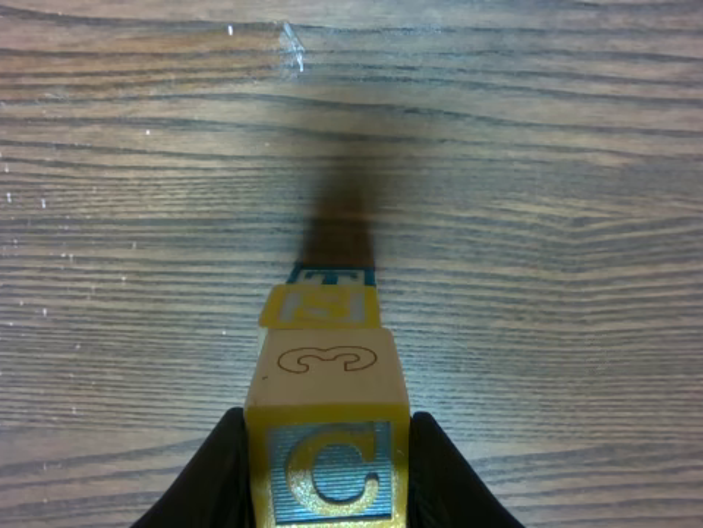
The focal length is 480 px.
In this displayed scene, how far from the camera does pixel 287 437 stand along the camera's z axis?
0.268 ft

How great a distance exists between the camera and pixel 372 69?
0.151m

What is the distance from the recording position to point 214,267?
0.173 meters

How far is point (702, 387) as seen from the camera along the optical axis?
0.580 ft

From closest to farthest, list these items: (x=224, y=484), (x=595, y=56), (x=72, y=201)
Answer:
1. (x=224, y=484)
2. (x=595, y=56)
3. (x=72, y=201)

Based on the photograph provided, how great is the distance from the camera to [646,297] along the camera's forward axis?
0.550ft

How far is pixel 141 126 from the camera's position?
0.159 m

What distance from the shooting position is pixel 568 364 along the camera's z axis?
0.581 ft

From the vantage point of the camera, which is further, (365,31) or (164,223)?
(164,223)

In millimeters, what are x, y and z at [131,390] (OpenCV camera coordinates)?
(-89, 51, 190)

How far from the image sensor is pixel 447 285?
170 mm

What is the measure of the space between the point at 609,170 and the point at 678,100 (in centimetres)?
2.8

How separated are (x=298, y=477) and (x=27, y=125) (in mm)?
155

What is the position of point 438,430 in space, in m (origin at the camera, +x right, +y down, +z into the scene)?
(0.015, 0.028, 0.081)

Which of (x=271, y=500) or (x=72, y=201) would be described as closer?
(x=271, y=500)

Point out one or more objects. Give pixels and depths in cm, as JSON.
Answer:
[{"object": "desk", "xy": [43, 220], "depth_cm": 17.1}]

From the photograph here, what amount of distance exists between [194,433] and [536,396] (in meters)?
0.137
